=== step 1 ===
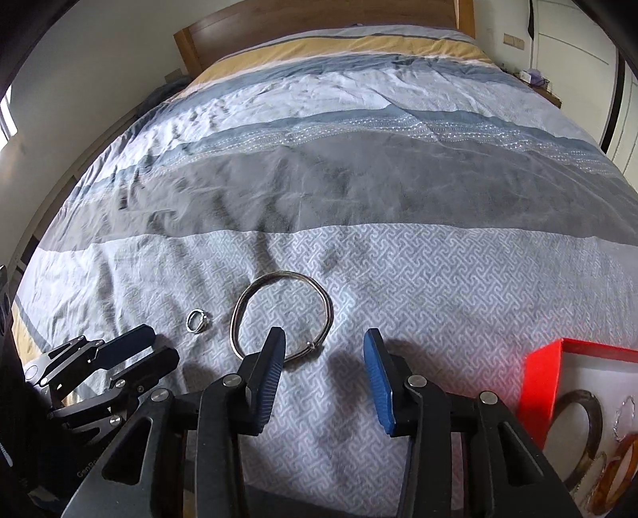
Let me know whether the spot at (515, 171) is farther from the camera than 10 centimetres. Yes
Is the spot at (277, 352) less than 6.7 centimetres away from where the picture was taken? No
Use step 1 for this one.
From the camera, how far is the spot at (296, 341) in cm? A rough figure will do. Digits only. 14
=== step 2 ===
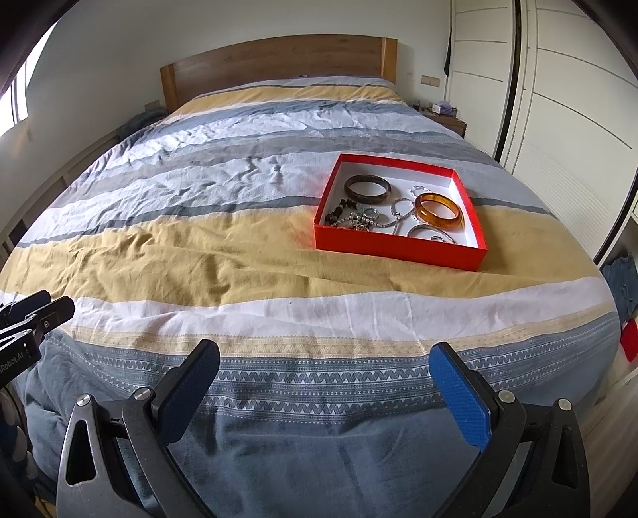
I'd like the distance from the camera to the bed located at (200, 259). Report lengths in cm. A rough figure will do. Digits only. 27
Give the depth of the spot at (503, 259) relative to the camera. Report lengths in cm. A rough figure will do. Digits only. 26
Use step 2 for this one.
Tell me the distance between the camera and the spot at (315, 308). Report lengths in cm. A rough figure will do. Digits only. 22
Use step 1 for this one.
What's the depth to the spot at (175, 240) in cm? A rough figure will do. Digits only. 21
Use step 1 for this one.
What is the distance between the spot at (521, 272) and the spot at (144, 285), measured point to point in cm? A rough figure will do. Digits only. 31
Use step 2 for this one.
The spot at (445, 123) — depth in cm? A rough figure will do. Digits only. 140
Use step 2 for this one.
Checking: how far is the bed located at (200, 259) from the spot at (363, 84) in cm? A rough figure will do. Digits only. 157
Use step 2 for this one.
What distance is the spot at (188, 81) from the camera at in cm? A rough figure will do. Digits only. 127
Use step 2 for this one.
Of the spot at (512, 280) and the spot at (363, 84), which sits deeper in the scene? spot at (363, 84)
